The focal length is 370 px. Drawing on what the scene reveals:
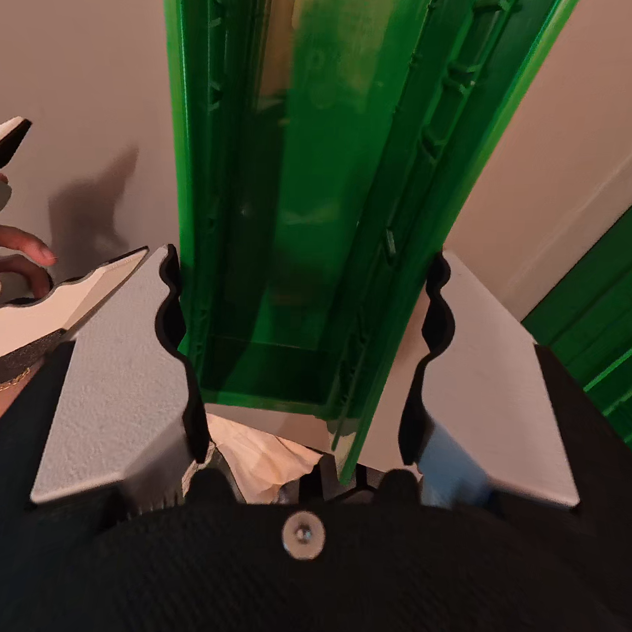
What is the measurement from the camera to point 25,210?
1.083 ft

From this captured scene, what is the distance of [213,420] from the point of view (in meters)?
0.53

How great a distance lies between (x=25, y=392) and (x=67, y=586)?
42mm

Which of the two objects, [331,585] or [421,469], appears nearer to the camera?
[331,585]

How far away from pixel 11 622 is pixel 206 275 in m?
0.13

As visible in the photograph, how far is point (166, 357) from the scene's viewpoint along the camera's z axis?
0.269ft

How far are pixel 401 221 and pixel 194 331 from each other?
0.333 feet

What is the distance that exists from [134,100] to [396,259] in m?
0.26

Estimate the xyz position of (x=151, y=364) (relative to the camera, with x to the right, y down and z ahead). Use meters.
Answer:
(-0.036, 0.010, 0.080)

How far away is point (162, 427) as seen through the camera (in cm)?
6.9

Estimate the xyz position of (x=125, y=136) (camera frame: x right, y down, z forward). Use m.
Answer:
(-0.158, -0.149, 0.287)

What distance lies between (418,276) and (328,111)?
9.9 cm

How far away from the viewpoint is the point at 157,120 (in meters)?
0.28

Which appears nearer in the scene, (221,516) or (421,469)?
(221,516)

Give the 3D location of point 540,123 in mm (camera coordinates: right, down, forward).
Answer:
(164, -142, 263)

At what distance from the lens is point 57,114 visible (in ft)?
0.92

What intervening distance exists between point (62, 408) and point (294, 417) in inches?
15.80

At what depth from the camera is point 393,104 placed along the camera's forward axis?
0.17 meters

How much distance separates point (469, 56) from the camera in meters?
0.12

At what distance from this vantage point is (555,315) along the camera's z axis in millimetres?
323
